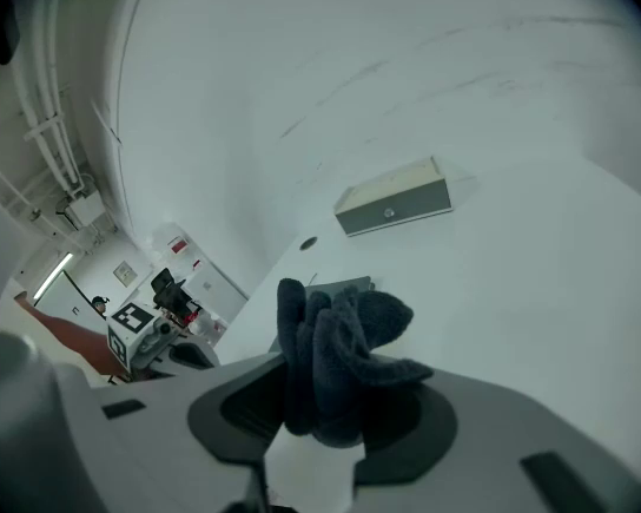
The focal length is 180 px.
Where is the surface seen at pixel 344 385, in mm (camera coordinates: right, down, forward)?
(11, 60, 71)

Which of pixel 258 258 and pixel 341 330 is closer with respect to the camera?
pixel 341 330

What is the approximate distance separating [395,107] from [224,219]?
2.705ft

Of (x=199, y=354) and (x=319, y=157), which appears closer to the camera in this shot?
(x=199, y=354)

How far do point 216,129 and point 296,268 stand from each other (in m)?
0.552

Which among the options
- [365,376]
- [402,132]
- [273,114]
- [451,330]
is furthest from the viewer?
[273,114]

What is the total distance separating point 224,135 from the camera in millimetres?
498

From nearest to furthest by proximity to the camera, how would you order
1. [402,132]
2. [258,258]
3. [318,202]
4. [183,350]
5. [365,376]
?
[365,376]
[183,350]
[402,132]
[318,202]
[258,258]

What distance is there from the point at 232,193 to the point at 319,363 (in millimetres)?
765

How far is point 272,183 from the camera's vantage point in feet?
1.865

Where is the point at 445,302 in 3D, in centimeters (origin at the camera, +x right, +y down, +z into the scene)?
(13.7, 4.9, 16.6)

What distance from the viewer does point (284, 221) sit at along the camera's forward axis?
66.5 centimetres

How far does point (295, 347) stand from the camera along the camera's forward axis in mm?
90

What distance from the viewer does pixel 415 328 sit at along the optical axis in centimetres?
16.5

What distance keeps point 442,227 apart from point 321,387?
0.985ft

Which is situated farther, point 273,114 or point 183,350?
point 273,114

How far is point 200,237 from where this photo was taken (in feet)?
3.484

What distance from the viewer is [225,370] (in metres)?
0.069

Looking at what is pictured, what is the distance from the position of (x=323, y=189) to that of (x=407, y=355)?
0.475 meters

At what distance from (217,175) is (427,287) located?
79.1 cm

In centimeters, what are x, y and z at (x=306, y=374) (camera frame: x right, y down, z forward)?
(-0.7, 6.3, 8.4)

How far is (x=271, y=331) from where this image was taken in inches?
12.05

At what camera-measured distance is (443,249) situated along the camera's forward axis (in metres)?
0.226
